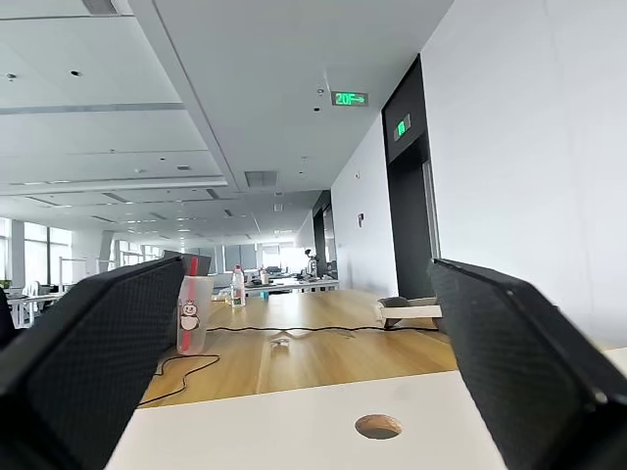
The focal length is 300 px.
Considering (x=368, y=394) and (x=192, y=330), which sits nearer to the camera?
(x=368, y=394)

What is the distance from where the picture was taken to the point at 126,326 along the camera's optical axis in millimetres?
68

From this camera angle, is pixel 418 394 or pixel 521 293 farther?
pixel 418 394

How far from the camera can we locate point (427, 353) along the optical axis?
1.822 ft

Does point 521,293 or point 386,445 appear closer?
point 521,293

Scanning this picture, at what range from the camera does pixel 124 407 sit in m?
0.07

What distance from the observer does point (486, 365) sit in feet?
0.23

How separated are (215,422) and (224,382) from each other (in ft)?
0.47

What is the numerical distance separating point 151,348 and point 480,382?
8.3cm

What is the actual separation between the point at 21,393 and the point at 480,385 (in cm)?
9.0

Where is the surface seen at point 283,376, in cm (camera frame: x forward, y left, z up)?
(49.7, 5.2, -21.1)

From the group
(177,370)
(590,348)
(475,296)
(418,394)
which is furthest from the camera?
(177,370)

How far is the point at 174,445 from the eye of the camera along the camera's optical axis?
313 millimetres

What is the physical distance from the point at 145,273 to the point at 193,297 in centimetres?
66.2

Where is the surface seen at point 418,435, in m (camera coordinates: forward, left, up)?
(0.293, -0.103, -0.182)

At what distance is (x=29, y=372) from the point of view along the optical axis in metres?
0.04

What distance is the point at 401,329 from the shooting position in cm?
76.1

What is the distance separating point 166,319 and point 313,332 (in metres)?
0.75

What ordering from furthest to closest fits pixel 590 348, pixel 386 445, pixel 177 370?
pixel 177 370 > pixel 386 445 > pixel 590 348

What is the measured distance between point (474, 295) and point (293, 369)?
1.652ft

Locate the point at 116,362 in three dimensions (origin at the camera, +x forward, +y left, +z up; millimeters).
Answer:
(64, 43, -24)

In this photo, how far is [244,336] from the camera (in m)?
0.82

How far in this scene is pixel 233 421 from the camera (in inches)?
13.77
